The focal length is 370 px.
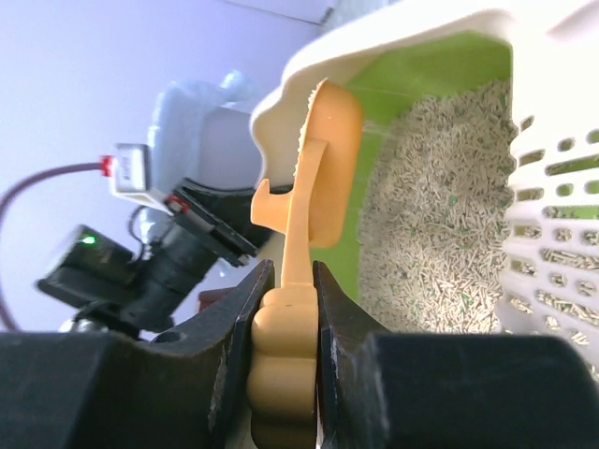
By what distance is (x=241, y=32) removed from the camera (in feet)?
2.710

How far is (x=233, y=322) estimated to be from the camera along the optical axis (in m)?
0.088

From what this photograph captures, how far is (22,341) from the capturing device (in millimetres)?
33

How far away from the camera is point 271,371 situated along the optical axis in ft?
0.294

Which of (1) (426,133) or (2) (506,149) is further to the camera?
(1) (426,133)

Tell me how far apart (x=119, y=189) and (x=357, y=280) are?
0.251 m

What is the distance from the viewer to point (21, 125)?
2.385ft

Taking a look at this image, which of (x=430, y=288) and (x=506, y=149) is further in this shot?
(x=430, y=288)

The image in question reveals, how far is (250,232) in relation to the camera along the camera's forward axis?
0.363 metres

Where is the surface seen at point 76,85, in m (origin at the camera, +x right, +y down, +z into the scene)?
(-0.475, -0.282, 0.748)

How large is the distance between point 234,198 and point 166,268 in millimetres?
92

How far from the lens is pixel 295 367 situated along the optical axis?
0.091 m

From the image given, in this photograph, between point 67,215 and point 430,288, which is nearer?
point 430,288

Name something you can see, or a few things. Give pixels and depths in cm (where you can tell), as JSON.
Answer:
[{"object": "slotted grille", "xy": [557, 234]}, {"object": "scoop", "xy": [314, 178], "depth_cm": 17.3}]

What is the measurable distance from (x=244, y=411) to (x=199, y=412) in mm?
41

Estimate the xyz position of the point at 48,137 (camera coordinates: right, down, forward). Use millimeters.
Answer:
(-527, -175, 740)

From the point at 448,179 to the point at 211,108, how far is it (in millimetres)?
322

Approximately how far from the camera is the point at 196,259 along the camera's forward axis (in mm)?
347
